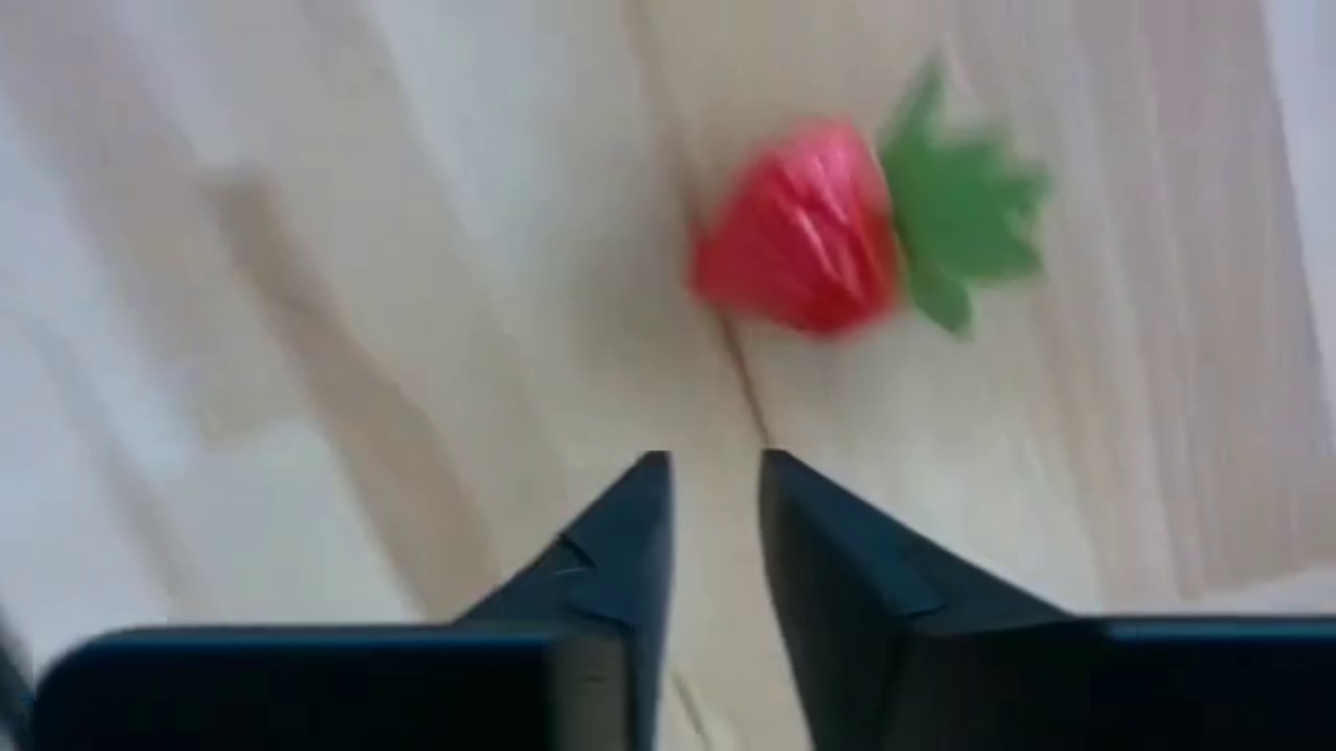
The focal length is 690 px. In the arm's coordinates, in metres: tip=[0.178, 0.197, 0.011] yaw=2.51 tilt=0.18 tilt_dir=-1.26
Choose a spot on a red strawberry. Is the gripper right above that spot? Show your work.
Red strawberry: pixel (796, 261)
Going straight down, the gripper lands at: (734, 444)
Error right in the picture ≈ 0.010 m
Error up in the picture ≈ 0.036 m
Picture right, in the arm's axes = (cos(yaw), sin(yaw)) = (cos(2.51), sin(2.51)) = (-0.807, 0.590)
Picture up, in the arm's axes = (-sin(yaw), cos(yaw)) = (-0.590, -0.807)
Move = error right × picture right + error up × picture up = 0.010 × (-0.807, 0.590) + 0.036 × (-0.590, -0.807) = (-0.029, -0.023) m
New position = tip + move = (0.178, 0.197) + (-0.029, -0.023) = (0.149, 0.174) m
Distance to move = √((-0.029)² + (-0.023)²) = 0.037 m
Lined up (within 0.02 m)? 0.037 ≥ 0.02, so no
